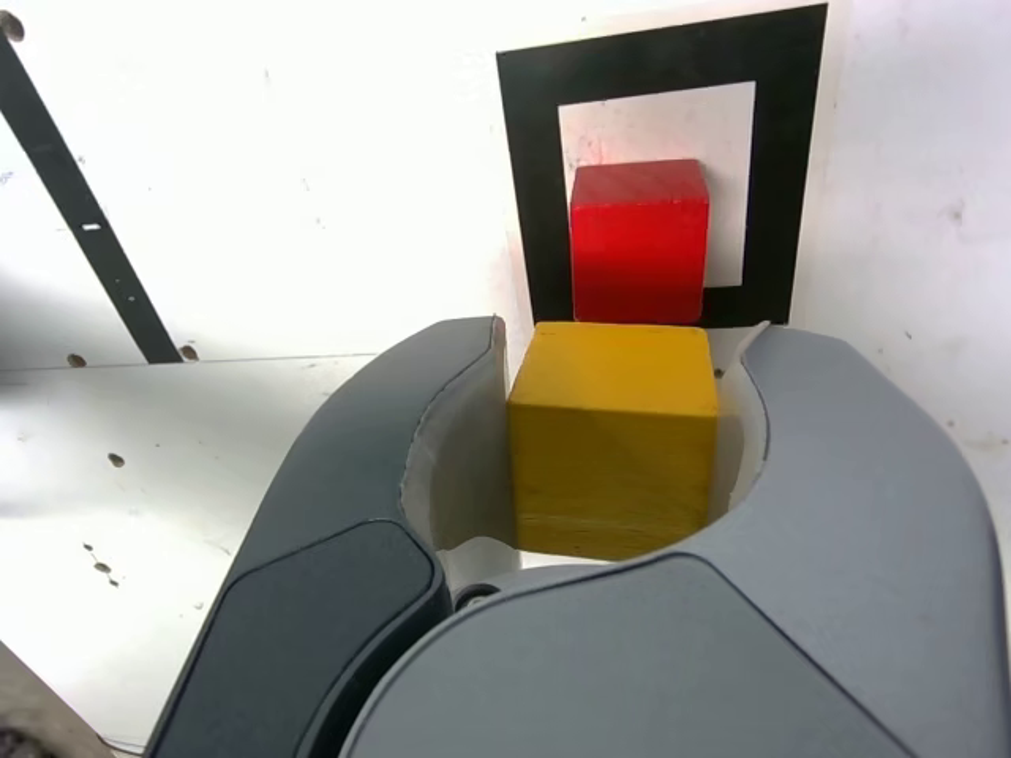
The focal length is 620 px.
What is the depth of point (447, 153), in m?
0.22
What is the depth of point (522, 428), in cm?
11.7
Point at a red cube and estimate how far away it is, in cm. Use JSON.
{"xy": [637, 213], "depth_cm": 18.0}
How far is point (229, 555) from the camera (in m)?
0.38
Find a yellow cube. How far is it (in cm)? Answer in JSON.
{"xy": [597, 480], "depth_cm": 11.8}
